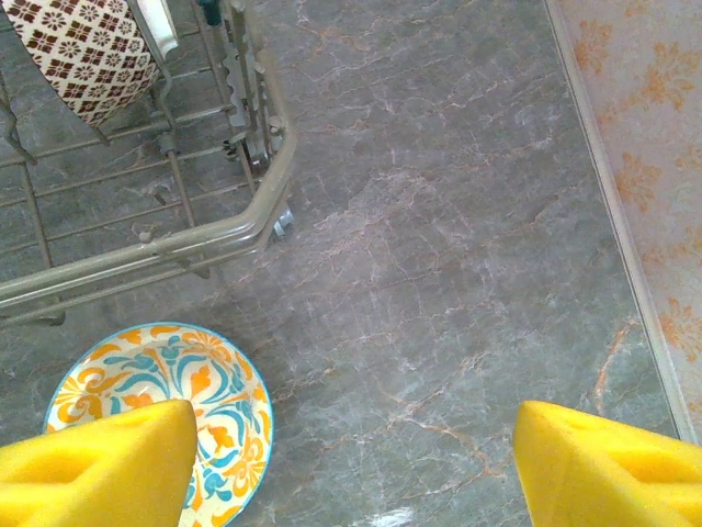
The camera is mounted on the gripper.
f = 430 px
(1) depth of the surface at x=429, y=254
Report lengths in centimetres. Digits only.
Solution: 33.2
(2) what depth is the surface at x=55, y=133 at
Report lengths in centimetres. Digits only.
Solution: 30.5
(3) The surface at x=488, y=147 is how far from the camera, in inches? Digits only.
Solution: 14.0
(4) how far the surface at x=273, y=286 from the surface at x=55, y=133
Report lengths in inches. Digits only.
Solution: 7.5
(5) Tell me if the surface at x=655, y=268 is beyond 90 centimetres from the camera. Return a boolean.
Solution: False
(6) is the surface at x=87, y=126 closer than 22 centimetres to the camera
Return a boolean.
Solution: False
